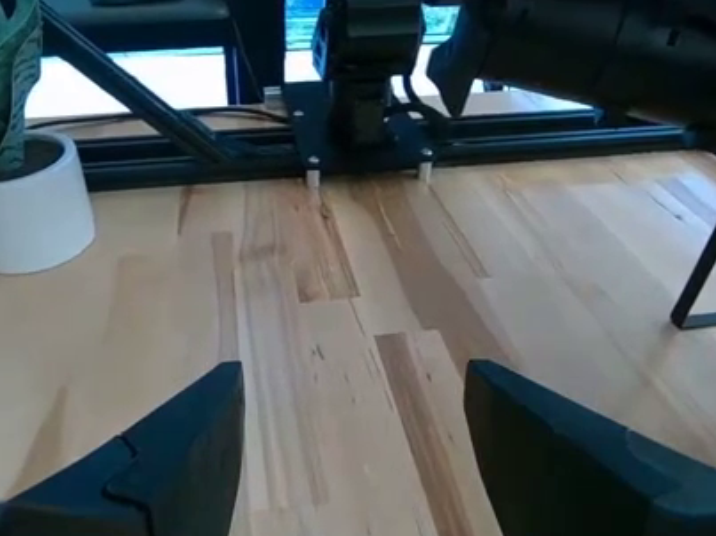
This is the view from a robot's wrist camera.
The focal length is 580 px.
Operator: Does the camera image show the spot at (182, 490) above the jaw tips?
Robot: no
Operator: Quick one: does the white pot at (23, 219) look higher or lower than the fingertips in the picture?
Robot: higher
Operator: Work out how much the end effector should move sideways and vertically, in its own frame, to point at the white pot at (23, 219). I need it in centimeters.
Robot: 21.7 cm to the left, 4.5 cm down
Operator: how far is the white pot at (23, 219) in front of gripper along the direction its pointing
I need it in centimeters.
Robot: 30.5 cm
